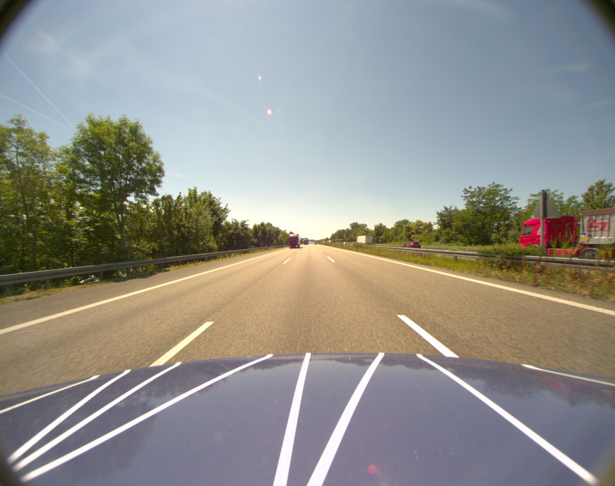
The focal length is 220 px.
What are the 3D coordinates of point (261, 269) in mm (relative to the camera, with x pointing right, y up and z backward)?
(-2963, -1521, -13408)

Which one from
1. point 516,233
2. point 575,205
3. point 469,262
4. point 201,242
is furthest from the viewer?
point 516,233

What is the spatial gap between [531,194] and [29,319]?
1886 inches

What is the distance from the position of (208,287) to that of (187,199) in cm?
2396

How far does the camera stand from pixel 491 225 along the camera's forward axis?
130 ft

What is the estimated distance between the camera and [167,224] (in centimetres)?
1836

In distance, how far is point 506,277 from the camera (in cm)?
788

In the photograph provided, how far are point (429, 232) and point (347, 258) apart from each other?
5837 centimetres

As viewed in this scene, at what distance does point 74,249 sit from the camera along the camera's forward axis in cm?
1459

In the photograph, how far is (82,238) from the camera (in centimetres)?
1496

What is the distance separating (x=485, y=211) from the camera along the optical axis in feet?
136

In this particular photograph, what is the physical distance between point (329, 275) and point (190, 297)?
6.05 metres

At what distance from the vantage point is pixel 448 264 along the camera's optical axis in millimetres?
11977

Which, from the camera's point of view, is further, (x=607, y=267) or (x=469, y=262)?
(x=469, y=262)

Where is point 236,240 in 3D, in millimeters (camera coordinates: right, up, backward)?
(-13143, 921, -39234)

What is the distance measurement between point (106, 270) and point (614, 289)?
17.8 m

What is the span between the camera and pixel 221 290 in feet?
25.9

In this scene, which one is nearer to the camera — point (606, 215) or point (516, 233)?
point (606, 215)

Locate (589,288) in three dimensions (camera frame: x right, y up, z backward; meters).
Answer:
(8.06, -1.25, -6.20)

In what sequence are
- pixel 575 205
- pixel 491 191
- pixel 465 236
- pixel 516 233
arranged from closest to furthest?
pixel 575 205, pixel 516 233, pixel 491 191, pixel 465 236

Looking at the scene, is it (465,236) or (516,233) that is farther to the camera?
(465,236)

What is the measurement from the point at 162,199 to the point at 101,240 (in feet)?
17.4

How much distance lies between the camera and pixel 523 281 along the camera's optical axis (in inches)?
294
